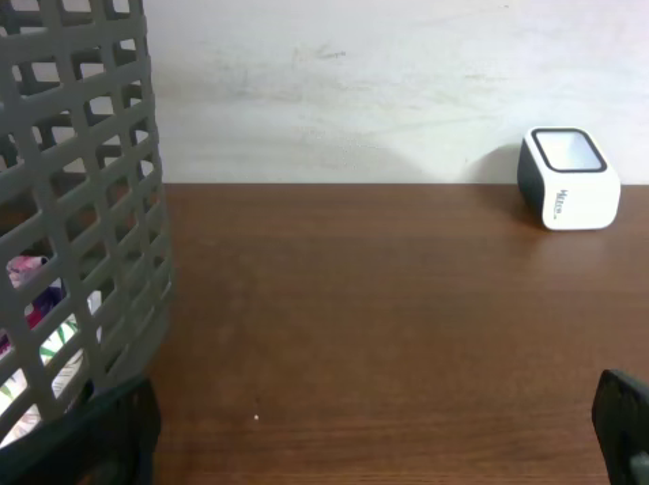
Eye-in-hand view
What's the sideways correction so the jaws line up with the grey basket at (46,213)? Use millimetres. 144 mm left
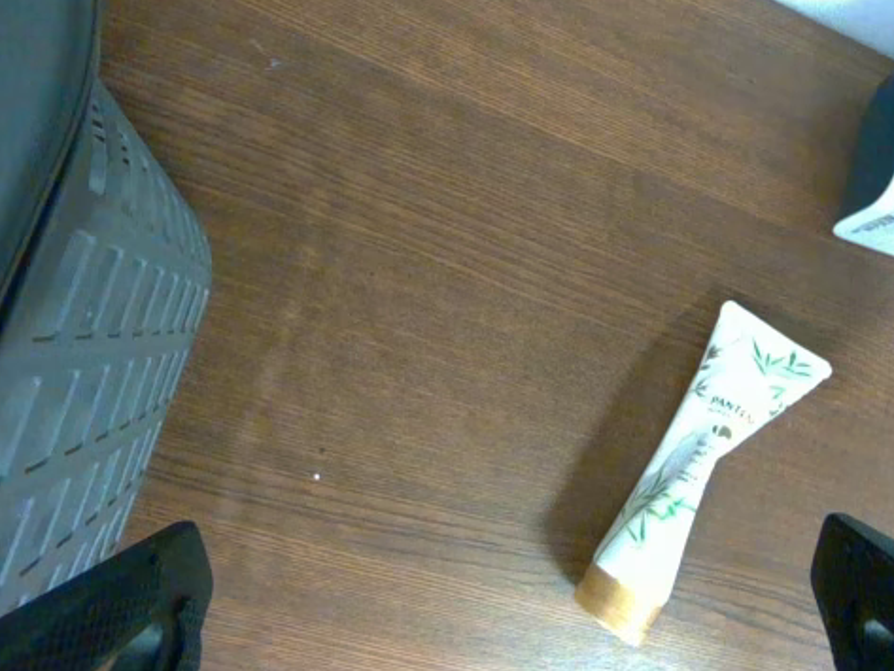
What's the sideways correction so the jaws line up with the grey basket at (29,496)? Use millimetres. 131 mm left
